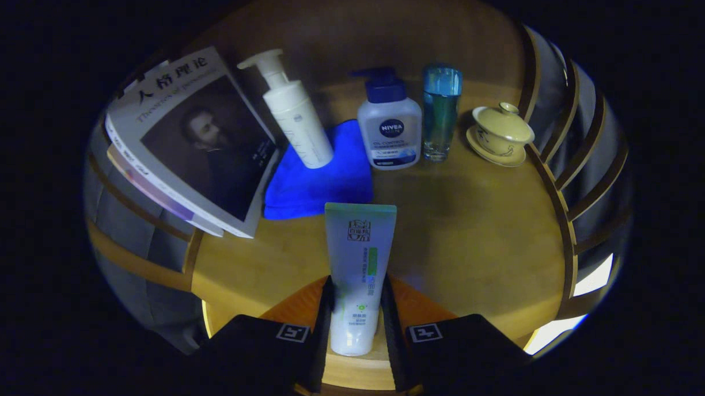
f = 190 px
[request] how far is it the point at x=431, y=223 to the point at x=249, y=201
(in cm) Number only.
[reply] 21.3
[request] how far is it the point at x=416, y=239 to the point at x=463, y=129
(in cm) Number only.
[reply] 20.9
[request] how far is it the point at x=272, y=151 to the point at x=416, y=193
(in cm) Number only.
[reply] 21.3
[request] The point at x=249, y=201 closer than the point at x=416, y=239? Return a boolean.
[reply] false
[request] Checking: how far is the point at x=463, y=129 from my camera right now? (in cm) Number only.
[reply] 23.5
